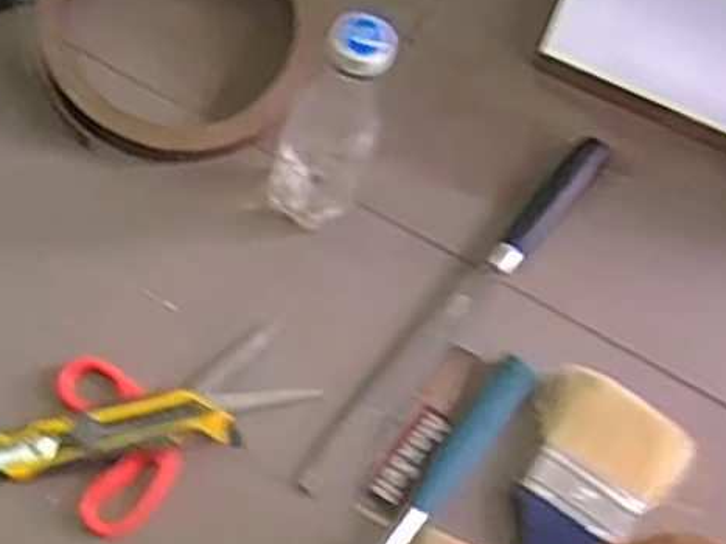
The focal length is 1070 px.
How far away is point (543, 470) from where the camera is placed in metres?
0.705

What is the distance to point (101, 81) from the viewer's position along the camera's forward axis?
29.93 inches

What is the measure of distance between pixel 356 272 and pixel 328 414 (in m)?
0.106

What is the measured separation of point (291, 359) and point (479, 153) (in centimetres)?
23.9

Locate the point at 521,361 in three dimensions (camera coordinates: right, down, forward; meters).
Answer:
(0.106, 0.061, 0.740)

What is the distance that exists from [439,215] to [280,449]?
0.210 meters

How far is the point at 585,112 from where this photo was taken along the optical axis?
828 millimetres

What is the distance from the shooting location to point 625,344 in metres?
0.772

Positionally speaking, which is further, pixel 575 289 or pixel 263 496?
pixel 575 289

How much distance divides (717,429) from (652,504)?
9.0 cm

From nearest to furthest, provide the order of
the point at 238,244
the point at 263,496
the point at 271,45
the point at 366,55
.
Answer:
the point at 366,55 < the point at 263,496 < the point at 238,244 < the point at 271,45

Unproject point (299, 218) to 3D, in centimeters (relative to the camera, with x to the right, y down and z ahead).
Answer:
(-4.4, -3.7, 73.3)

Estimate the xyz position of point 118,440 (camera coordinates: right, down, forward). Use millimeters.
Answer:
(-152, 105, 648)

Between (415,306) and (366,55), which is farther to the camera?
(415,306)

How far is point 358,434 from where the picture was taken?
0.705 meters

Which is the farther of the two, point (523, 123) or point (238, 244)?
point (523, 123)

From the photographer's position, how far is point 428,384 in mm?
727

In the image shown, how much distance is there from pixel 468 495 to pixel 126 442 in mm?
223

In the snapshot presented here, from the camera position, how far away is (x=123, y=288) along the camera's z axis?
719 mm

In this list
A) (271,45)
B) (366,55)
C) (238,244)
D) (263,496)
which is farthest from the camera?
(271,45)

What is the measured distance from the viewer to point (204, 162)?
75.5 cm

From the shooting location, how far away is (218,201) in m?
0.750

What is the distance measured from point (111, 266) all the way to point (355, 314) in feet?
0.563
